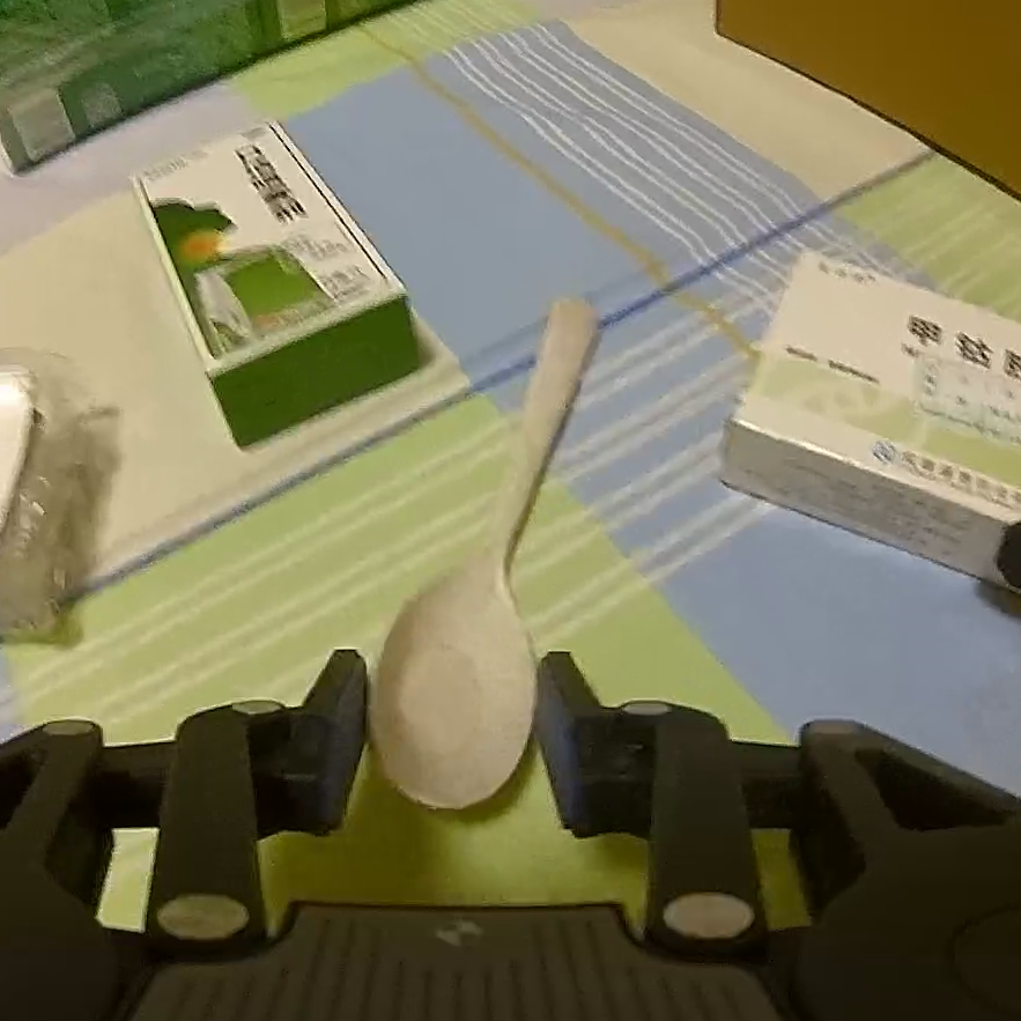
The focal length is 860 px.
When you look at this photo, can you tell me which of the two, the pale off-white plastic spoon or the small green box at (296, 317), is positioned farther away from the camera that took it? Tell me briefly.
The small green box is more distant.
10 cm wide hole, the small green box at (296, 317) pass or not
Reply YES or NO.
YES
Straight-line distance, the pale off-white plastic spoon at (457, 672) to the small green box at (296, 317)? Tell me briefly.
It's about 10.1 cm.
